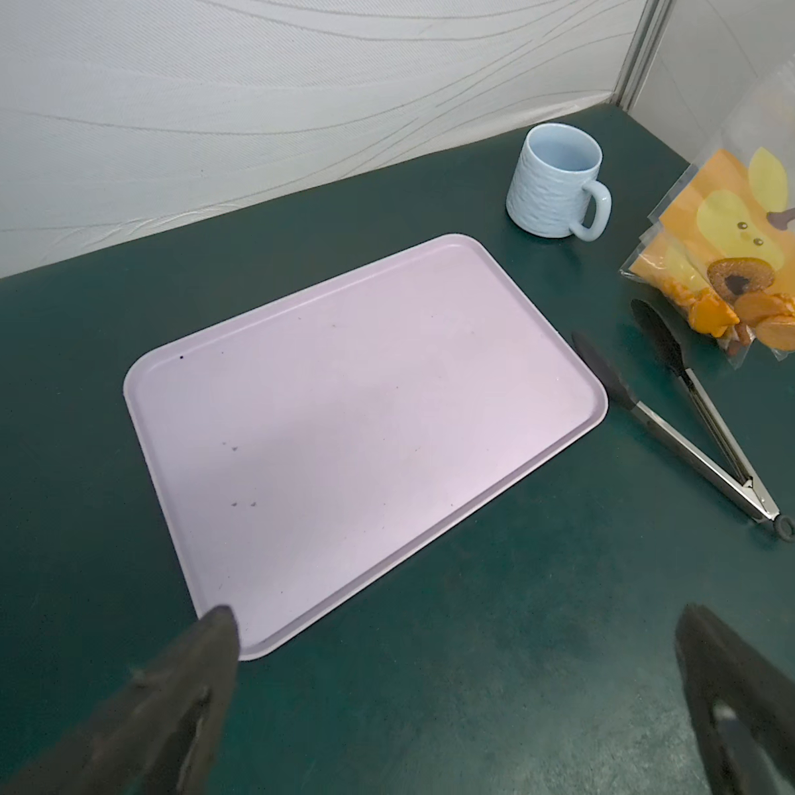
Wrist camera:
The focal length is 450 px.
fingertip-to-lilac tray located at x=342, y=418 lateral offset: 103mm to the left
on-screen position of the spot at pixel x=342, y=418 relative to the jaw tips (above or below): above
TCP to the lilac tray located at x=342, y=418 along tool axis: 283mm
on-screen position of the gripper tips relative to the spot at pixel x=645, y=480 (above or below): below
